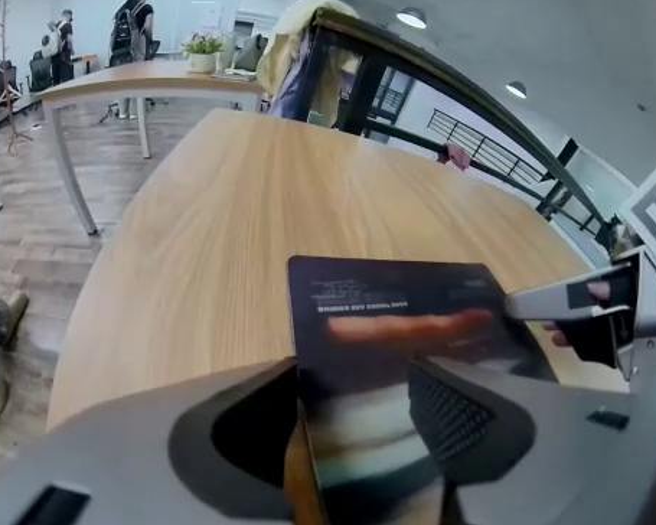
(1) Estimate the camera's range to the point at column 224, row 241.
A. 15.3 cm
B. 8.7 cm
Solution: A.
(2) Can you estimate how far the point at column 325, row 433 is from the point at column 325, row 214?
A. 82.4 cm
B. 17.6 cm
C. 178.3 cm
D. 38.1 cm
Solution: B.
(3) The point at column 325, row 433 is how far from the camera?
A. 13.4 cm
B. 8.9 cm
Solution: B.
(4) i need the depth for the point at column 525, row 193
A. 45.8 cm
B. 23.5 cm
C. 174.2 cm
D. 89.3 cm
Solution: D.
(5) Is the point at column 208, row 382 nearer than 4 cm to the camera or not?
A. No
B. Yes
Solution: A.
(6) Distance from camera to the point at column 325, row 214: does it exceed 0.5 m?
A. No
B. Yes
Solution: A.
